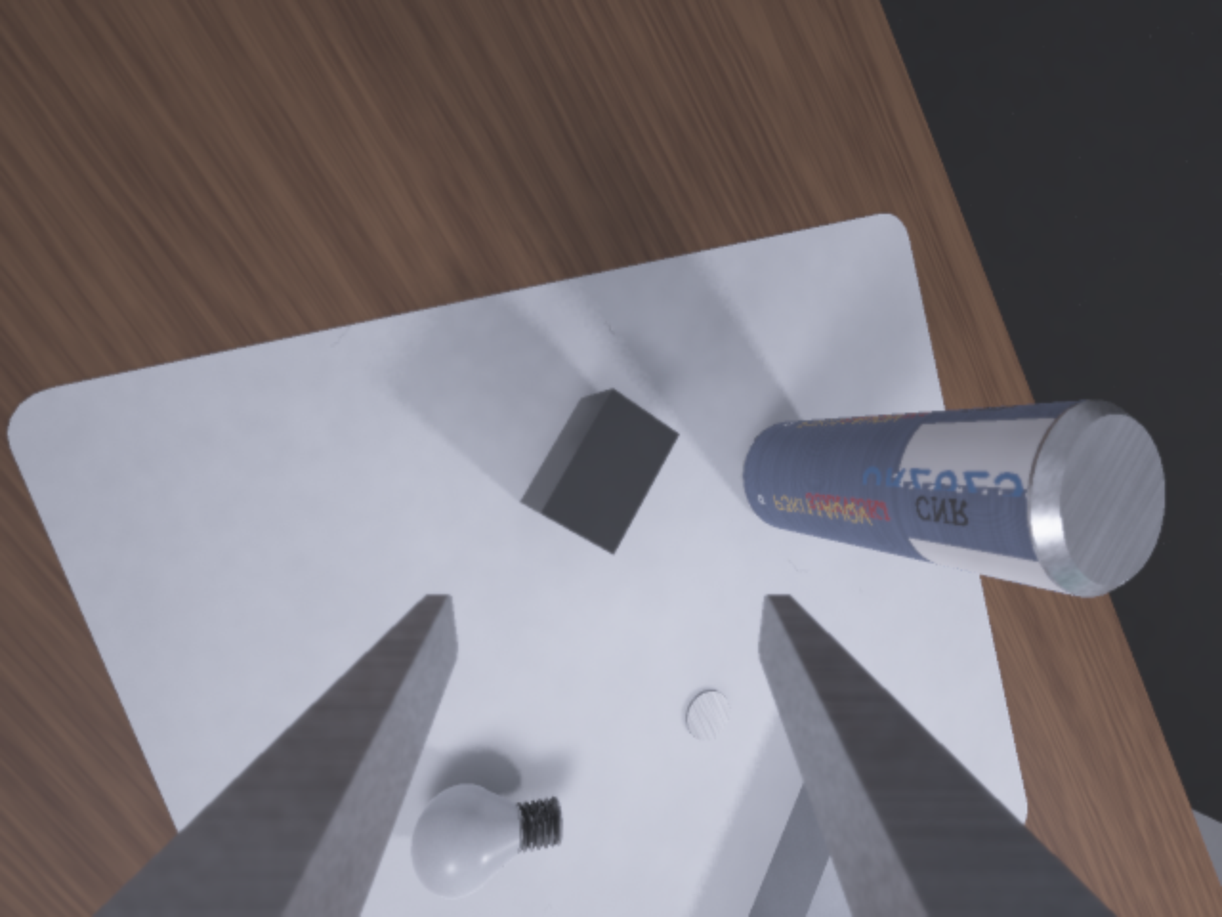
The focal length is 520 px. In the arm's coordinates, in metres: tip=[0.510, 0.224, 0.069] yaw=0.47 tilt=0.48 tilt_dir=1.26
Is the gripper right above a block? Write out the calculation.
Block: pixel (600, 469)
Going straight down, the gripper lands at: (519, 539)
Error right in the picture: about 0.022 m
Error up in the picture: about 0.030 m
Picture right, in the arm's axes = (cos(yaw), sin(yaw)) = (cos(0.47), sin(0.47)) = (0.892, 0.453)
Picture up, in the arm's axes = (-sin(yaw), cos(yaw)) = (-0.453, 0.892)
Move = error right * picture right + error up * picture up = 0.022 * (0.892, 0.453) + 0.030 * (-0.453, 0.892) = (0.006, 0.037) m
Target = tip + move = (0.510, 0.224) + (0.006, 0.037) = (0.516, 0.261) m
Length of the move = sqrt(0.006^2 + 0.037^2) = 0.037 m
Lined up (within 0.02 m)? 0.037 >= 0.02, so no
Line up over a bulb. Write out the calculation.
Bulb: pixel (478, 837)
Going straight down, the gripper lands at: (519, 539)
Error right in the picture: about -0.020 m
Error up in the picture: about -0.099 m
Picture right, in the arm's axes = (cos(yaw), sin(yaw)) = (cos(0.47), sin(0.47)) = (0.892, 0.453)
Picture up, in the arm's axes = (-sin(yaw), cos(yaw)) = (-0.453, 0.892)
Move = error right * picture right + error up * picture up = -0.020 * (0.892, 0.453) + (-0.099) * (-0.453, 0.892) = (0.027, -0.097) m
Target = tip + move = (0.510, 0.224) + (0.027, -0.097) = (0.537, 0.127) m
Length of the move = sqrt(0.027^2 + (-0.097)^2) = 0.101 m
Lined up before moving (within 0.02 m)? 0.101 >= 0.02, so no
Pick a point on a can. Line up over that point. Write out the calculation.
Can: pixel (972, 490)
Going straight down, the gripper lands at: (519, 539)
Error right in the picture: about 0.105 m
Error up in the picture: about 0.026 m
Picture right, in the arm's axes = (cos(yaw), sin(yaw)) = (cos(0.47), sin(0.47)) = (0.892, 0.453)
Picture up, in the arm's axes = (-sin(yaw), cos(yaw)) = (-0.453, 0.892)
Move = error right * picture right + error up * picture up = 0.105 * (0.892, 0.453) + 0.026 * (-0.453, 0.892) = (0.082, 0.071) m
Target = tip + move = (0.510, 0.224) + (0.082, 0.071) = (0.592, 0.295) m
Length of the move = sqrt(0.082^2 + 0.071^2) = 0.108 m
Lined up before moving (within 0.02 m)? 0.108 >= 0.02, so no
